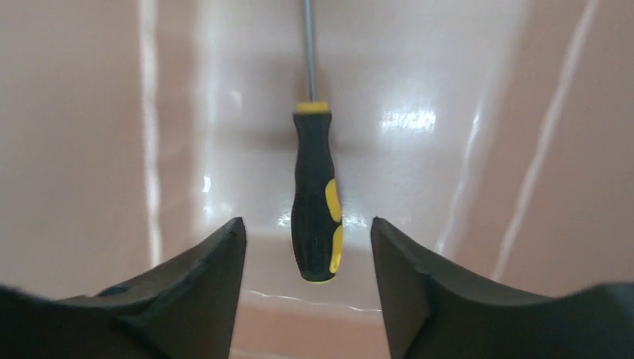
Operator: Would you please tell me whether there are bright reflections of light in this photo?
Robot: Yes, there are.
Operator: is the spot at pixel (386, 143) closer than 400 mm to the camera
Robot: Yes
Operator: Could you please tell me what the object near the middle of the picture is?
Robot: It is a screwdriver with a black and yellow handle.
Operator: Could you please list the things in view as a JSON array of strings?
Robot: ["screwdriver", "tan bin", "two black gripper fingers"]
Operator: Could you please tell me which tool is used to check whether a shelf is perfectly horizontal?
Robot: A spirit level is used to check whether a shelf is horizontal.
